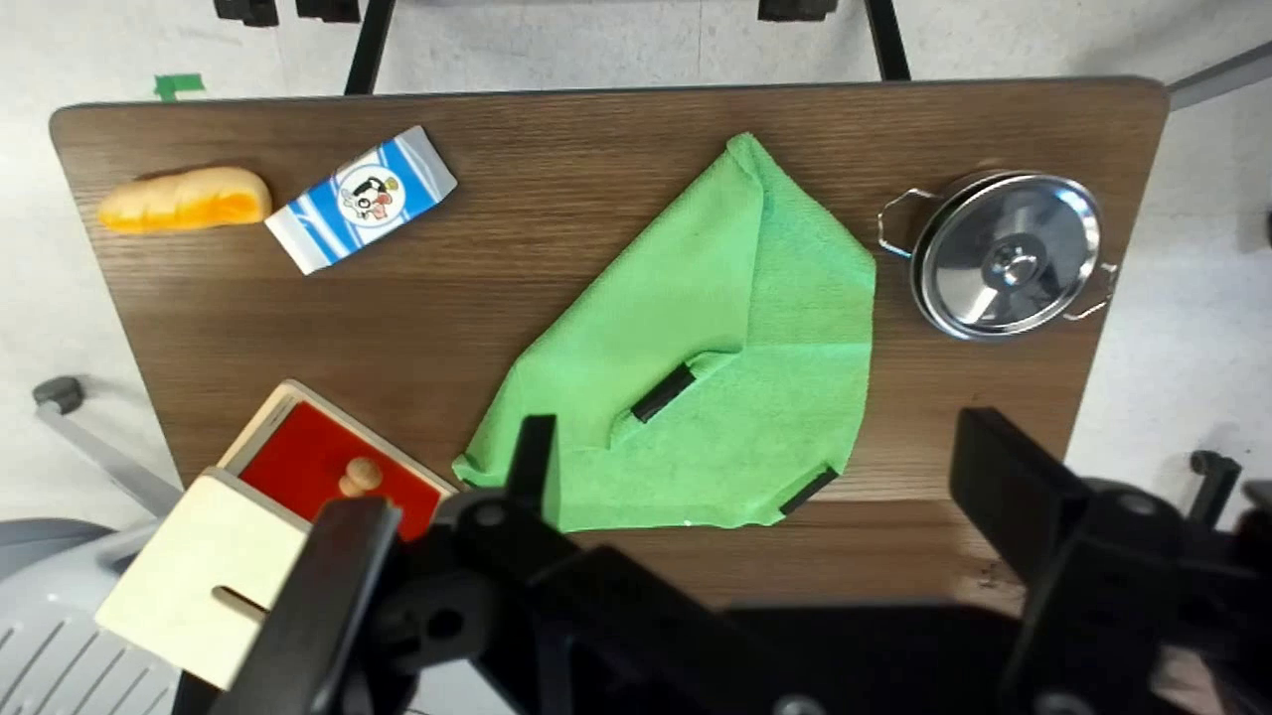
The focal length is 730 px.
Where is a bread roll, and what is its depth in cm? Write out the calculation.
Position in the image: (186, 200)
Edge pixels: (96, 210), (269, 190)
Size in pixels = √((269 − 96)² + (210 − 190)²) = 174 px
Actual size ≈ 10.0 cm
Depth = focal length × actual size ÷ size in pixels = 730 × 10.0 ÷ 174 = 42.0 cm
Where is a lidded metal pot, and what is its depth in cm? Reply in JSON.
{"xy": [1014, 259], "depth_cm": 41.0}
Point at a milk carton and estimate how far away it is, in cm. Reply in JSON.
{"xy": [363, 200], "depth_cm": 39.4}
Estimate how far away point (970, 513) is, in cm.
15.8
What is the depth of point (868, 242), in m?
0.439
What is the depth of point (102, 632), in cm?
84.8
